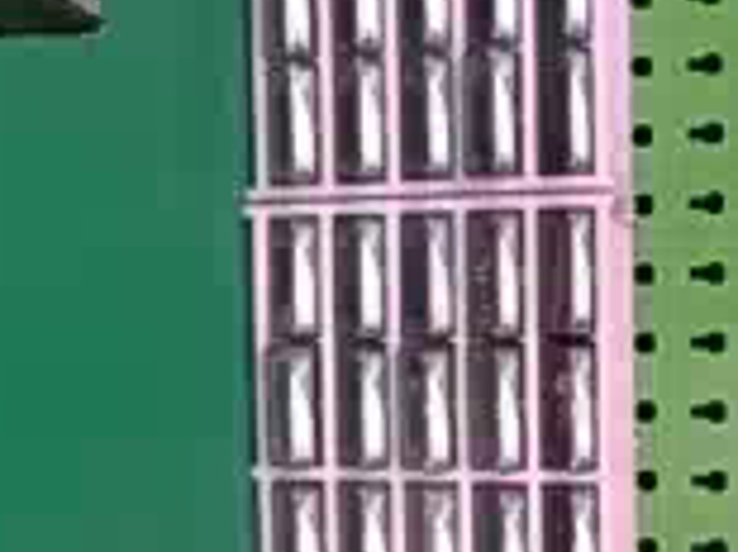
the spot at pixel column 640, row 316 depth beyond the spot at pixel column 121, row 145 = 7.3 inches.
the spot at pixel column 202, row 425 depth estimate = 23.7 inches.
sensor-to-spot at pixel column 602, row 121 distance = 23.1 inches.
